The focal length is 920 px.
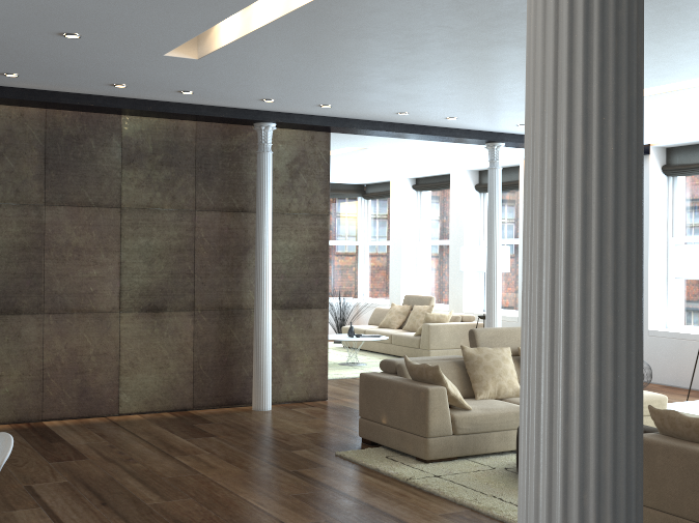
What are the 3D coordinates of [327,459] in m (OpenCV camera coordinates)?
(-0.17, 1.52, 7.07)

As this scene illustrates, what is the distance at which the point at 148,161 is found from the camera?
8914 mm

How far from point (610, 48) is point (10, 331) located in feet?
25.8

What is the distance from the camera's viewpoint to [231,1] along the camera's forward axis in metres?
5.16

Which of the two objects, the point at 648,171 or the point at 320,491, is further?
the point at 648,171

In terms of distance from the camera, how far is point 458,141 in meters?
10.6

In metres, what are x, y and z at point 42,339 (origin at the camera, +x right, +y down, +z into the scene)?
(-2.84, 0.72, 8.42)

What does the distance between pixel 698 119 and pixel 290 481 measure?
585cm

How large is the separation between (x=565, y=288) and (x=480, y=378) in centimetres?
652

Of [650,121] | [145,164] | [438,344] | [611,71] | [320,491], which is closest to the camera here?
[611,71]

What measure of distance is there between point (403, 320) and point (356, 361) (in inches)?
66.2

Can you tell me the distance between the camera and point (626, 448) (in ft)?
4.13

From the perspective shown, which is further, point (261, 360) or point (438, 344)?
point (438, 344)

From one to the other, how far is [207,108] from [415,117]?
7.04 feet

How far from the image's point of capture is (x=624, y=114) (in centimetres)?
126

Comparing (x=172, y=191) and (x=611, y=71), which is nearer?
(x=611, y=71)

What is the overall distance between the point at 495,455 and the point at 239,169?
3.98 meters

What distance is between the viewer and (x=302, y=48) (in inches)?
249

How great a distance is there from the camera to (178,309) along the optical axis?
9081 mm

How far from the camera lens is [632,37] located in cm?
127

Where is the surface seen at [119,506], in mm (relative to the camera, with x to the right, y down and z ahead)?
(-1417, 1515, 5643)

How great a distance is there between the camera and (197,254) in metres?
9.17

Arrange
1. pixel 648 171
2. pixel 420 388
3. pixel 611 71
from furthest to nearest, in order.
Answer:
pixel 648 171
pixel 420 388
pixel 611 71
